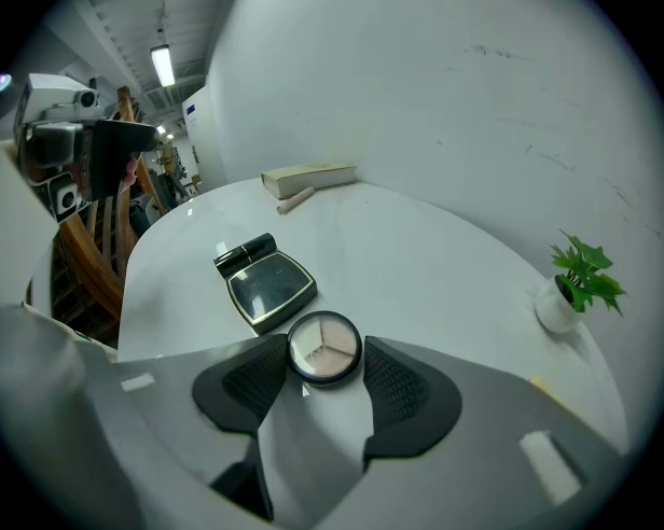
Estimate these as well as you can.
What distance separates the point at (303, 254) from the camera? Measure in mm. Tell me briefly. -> The point at (303, 254) sits 192 mm from the camera.
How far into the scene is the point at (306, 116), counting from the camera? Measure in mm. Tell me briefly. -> The point at (306, 116) sits 441 mm from the camera.
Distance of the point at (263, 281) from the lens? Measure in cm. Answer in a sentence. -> From the viewpoint of this photo, the point at (263, 281) is 13.5 cm away.
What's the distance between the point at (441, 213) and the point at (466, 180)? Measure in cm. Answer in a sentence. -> The segment joining the point at (441, 213) and the point at (466, 180) has a length of 8.0 cm.
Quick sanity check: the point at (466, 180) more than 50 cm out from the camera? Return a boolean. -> False
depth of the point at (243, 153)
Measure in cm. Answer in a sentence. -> Measured from the camera, the point at (243, 153) is 111.1 cm away.
